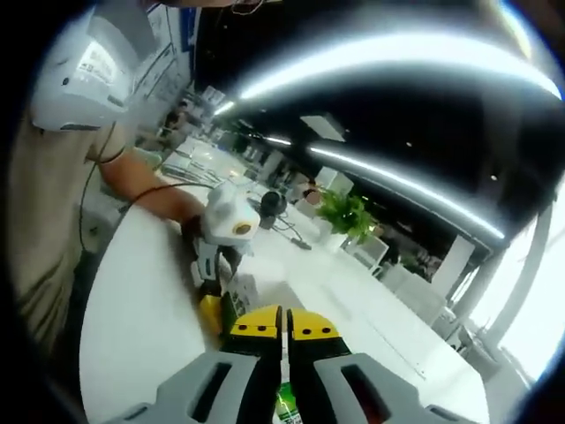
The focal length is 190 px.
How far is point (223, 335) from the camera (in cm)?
17.6
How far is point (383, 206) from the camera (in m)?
4.418
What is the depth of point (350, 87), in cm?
220.0
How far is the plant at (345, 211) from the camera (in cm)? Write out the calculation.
Actual size: about 19.7 cm
Endpoints: (339, 233), (351, 196)
Size in pixels = sqrt((351 - 339)^2 + (233 - 196)^2) = 39 px
Depth = focal length * actual size / size in pixels = 190 * 19.7 / 39 = 96.0 cm
